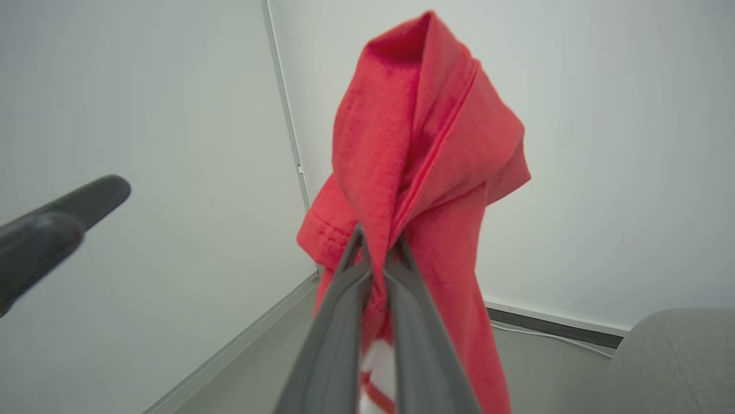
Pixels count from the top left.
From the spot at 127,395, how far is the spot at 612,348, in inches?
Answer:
44.3 inches
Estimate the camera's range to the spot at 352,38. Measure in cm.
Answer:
72.6 centimetres
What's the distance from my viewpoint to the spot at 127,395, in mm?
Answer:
609 millimetres
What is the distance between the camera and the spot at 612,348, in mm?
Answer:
648 millimetres
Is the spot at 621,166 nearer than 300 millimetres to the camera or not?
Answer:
no
